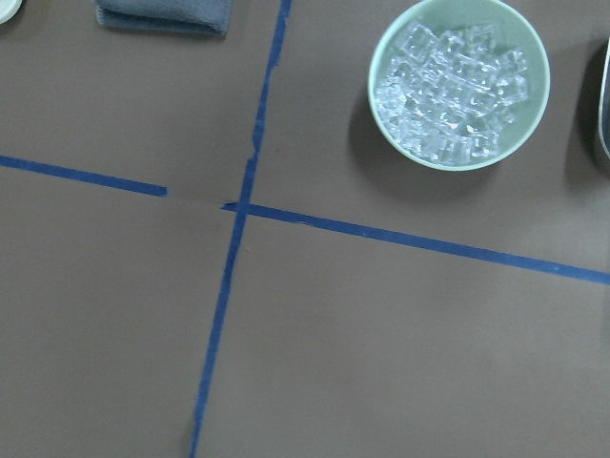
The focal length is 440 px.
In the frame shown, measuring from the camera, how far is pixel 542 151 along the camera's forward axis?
1.270ft

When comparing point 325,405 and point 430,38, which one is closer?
point 430,38

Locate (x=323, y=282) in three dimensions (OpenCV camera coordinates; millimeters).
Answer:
(16, 50, 399)

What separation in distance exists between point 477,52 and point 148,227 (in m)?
0.32

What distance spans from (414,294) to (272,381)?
0.495 ft

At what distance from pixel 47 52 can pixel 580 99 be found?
48.8cm

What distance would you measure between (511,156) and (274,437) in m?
0.33

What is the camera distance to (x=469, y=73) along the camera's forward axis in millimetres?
358

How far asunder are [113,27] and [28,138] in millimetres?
132

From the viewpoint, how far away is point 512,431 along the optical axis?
0.39 meters

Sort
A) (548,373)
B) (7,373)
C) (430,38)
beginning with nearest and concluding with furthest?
(430,38) → (548,373) → (7,373)

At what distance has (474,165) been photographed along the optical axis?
1.099ft

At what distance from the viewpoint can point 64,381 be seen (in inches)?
16.33

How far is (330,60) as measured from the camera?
0.40 metres

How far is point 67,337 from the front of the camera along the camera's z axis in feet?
1.36

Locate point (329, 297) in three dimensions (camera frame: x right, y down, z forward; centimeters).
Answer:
(2.1, 6.3, 39.9)

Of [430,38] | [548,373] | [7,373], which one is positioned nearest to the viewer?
[430,38]

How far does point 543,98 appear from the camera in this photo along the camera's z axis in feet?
1.09

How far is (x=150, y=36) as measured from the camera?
407mm

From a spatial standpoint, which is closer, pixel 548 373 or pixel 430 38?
pixel 430 38

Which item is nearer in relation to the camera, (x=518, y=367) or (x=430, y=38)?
(x=430, y=38)

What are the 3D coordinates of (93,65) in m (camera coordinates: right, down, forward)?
(-0.198, -0.151, 0.410)

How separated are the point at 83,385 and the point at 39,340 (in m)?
0.06
